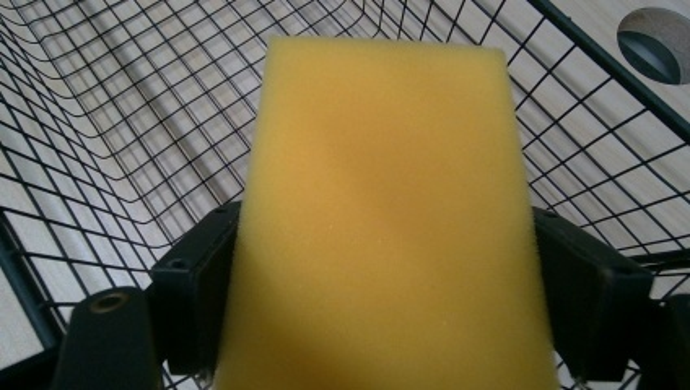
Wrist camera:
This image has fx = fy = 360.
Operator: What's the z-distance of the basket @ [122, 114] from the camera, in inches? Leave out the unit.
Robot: 6.9
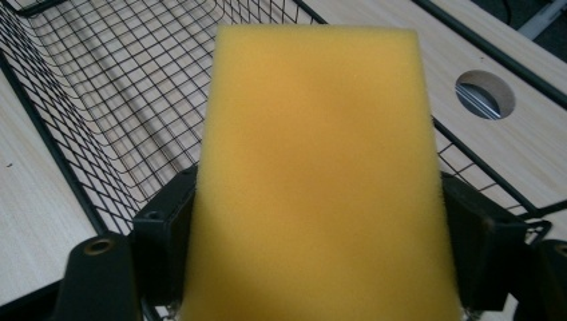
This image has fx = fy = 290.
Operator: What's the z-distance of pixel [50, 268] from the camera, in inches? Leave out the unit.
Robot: 7.2
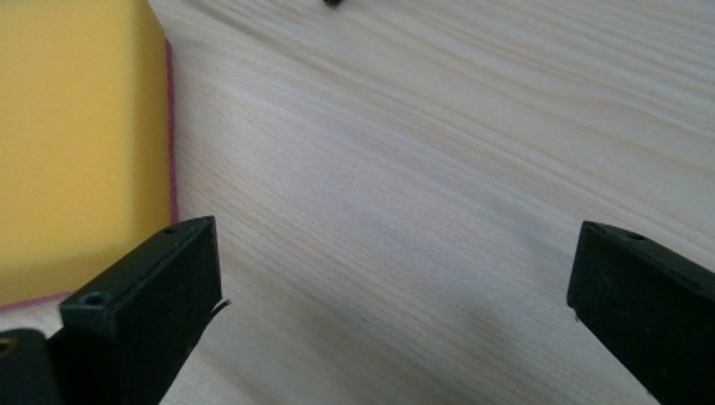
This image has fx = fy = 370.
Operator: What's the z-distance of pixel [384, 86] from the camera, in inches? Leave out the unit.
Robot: 6.2
